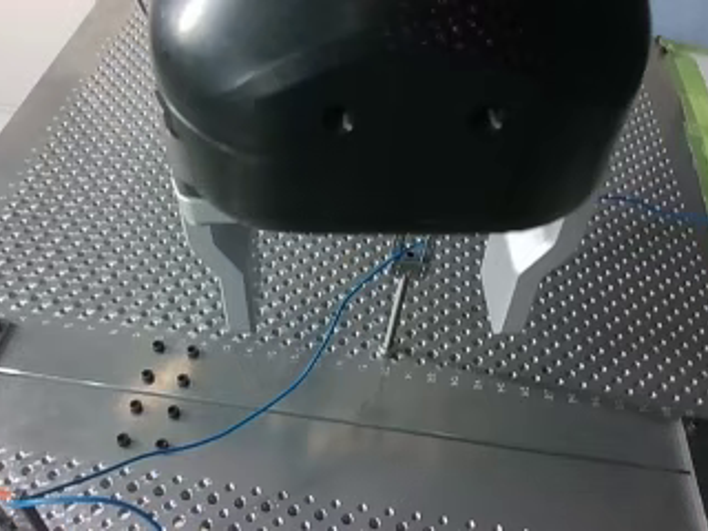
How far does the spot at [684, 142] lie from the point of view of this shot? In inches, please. 33.5 in or so.
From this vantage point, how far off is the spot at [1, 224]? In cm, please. About 65.1 cm from the camera.
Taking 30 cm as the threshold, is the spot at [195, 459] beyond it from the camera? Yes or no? Yes
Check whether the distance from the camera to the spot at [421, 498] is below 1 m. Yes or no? Yes
